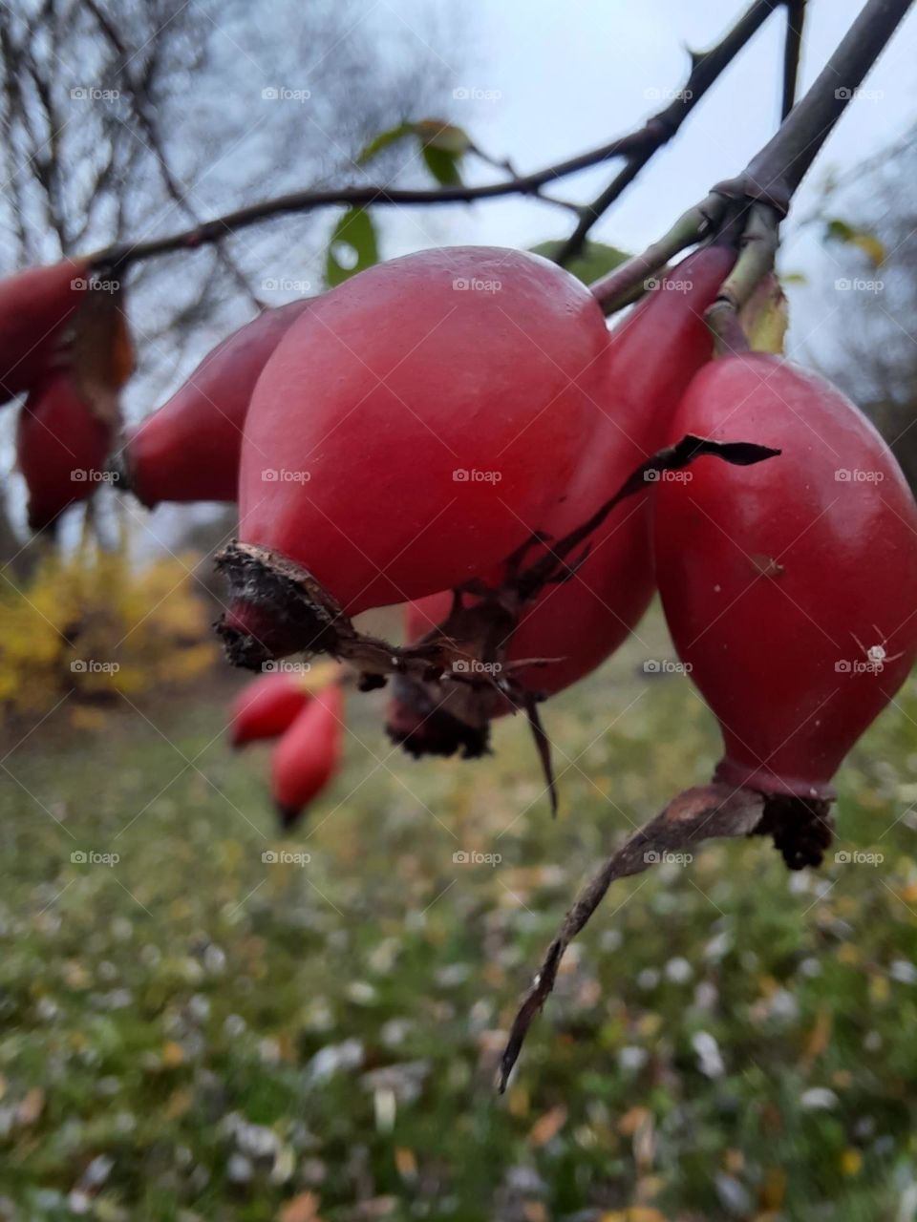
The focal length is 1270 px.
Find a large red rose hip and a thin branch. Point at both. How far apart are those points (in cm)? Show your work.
Large red rose hip: pixel (417, 427), depth ~ 5.1 cm
Thin branch: pixel (366, 199), depth ~ 7.3 cm
Difference across the image ~ 1.7 cm
Depth difference = 7.3 - 5.1 = 2.2 cm
Straight-line distance = sqrt(difference across the image**2 + depth difference**2) = sqrt(1.7**2 + 2.2**2) = 2.8 cm
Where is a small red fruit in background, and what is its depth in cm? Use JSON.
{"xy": [205, 418], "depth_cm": 6.2}
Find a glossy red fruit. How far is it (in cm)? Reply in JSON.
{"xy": [607, 466], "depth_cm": 5.8}
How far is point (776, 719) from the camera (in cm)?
5.7
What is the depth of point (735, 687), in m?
0.057
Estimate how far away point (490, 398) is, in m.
0.052
